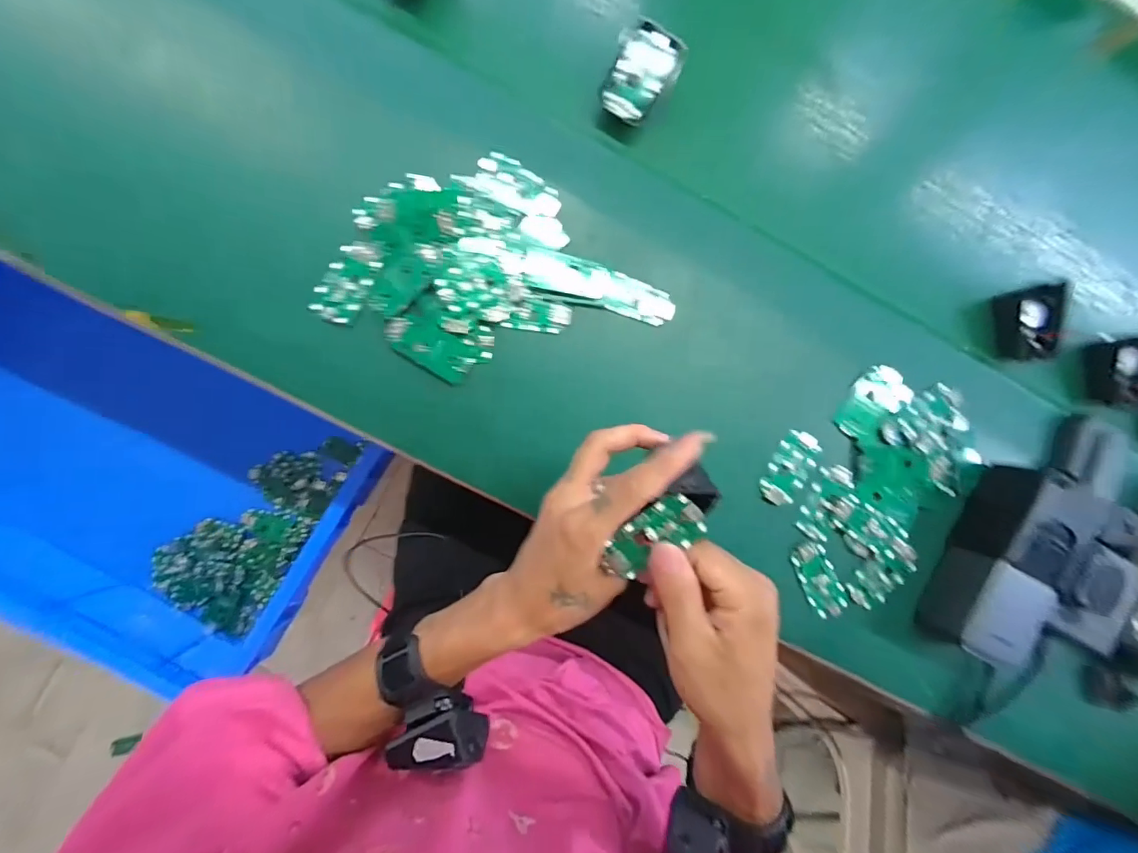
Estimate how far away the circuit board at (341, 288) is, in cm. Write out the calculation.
Endpoints: (376, 243), (324, 321)
True size ≈ 7.2 cm
Size in the image = √((376 − 324)² + (321 − 243)²) = 94 px
Focal length ≈ 490 px
Distance from the camera = focal length × true size / size in the image = 490 × 7.2 / 94 = 37.5 cm
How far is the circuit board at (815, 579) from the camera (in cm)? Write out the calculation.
Endpoints: (801, 541), (835, 618)
True size ≈ 7.1 cm
Size in the image = √((835 − 801)² + (618 − 541)²) = 84 px
Distance from the camera = focal length × true size / size in the image = 490 × 7.1 / 84 = 41.4 cm
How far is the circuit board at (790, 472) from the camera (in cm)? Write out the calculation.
Endpoints: (810, 434), (769, 504)
True size ≈ 6.8 cm
Size in the image = √((810 − 769)² + (504 − 434)²) = 81 px
Distance from the camera = focal length × true size / size in the image = 490 × 6.8 / 81 = 41.1 cm
